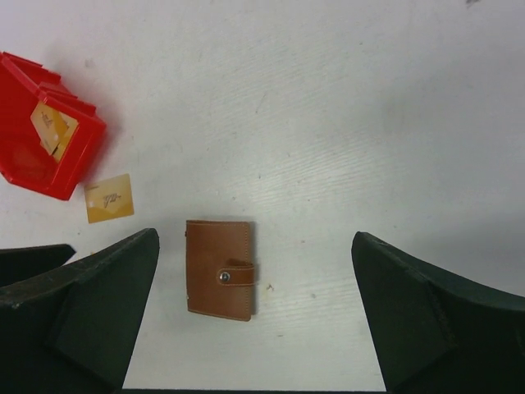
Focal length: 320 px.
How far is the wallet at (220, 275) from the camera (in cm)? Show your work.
True size ≈ 10.1 cm
Edge pixels: (220, 222), (220, 317)
Size in the image = 317 - 222 = 95 px
Distance = focal length * true size / size in the image = 320 * 10.1 / 95 = 34.0 cm
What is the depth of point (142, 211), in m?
0.405
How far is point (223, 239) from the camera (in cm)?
34.5
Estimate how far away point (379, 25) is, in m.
0.291
